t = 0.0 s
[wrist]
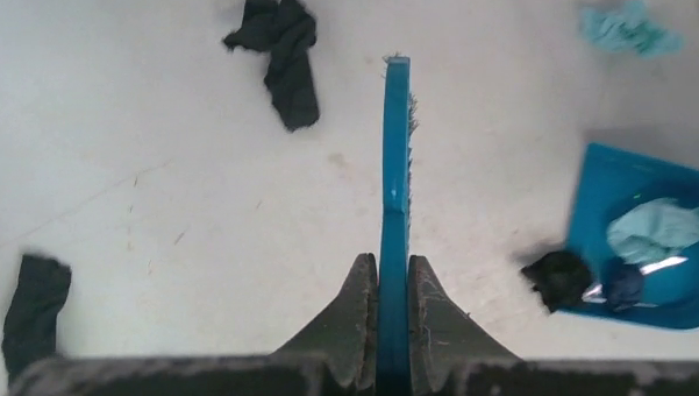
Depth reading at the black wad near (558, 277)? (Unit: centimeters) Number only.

35.0

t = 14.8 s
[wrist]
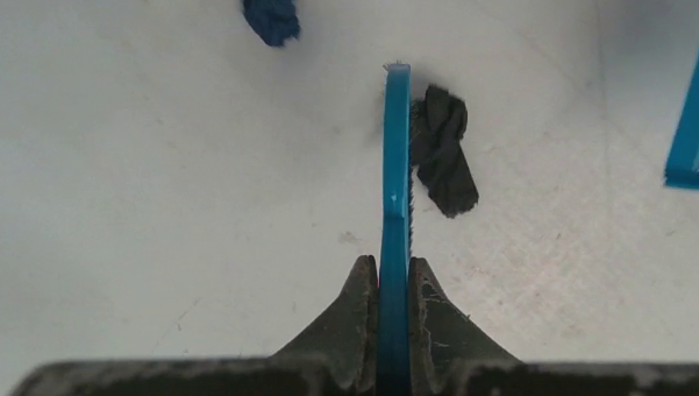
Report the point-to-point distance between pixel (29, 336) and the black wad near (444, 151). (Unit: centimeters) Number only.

31.8

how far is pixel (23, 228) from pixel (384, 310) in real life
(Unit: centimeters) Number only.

33.7

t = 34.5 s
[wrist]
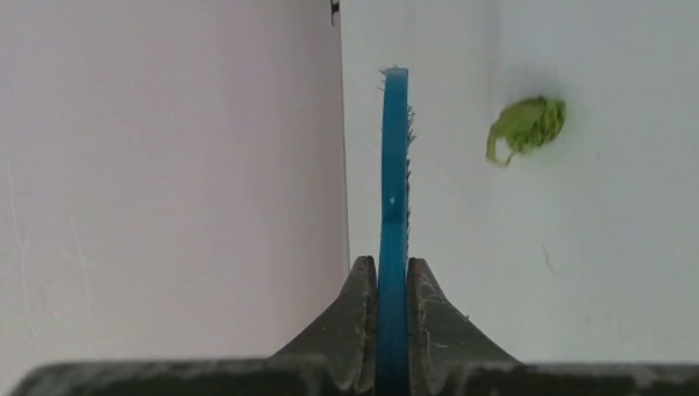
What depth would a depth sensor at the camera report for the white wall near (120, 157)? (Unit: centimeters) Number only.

41.9

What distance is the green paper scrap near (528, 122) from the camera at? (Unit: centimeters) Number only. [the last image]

27.3

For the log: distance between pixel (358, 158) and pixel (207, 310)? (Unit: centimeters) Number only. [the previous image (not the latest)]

15.1

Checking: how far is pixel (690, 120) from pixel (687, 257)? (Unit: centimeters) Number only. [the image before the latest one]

9.4

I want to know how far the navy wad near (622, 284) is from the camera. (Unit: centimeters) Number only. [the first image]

34.8

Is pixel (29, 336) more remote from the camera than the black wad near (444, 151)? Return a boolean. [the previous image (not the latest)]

true

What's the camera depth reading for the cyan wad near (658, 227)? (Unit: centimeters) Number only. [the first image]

33.6

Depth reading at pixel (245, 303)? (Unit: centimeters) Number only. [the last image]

49.1

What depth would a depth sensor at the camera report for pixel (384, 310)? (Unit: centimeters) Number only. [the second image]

9.9

